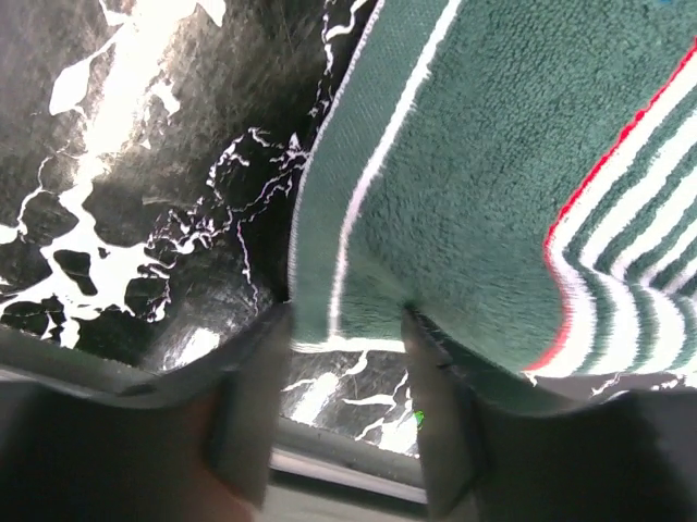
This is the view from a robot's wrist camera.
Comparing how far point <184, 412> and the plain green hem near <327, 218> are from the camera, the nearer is point <184, 412>.
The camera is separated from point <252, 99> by eleven centimetres.
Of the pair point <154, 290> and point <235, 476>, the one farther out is point <154, 290>.
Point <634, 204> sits fourteen centimetres from the camera.
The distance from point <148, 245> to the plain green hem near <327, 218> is six centimetres.
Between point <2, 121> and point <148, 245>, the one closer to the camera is point <2, 121>.
